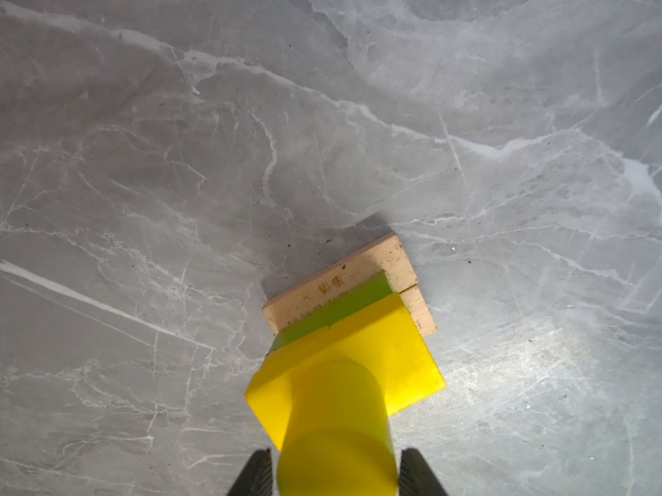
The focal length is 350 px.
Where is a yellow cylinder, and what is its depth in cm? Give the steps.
Pixel: (336, 468)
Edges: (282, 447), (392, 447)
Size in the image = 392 - 282 = 110 px
True size ≈ 2.7 cm
Distance = focal length · true size / size in the image = 350 · 2.7 / 110 = 8.6 cm
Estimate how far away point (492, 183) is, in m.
0.167
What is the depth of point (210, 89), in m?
0.164
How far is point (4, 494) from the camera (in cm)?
22.3
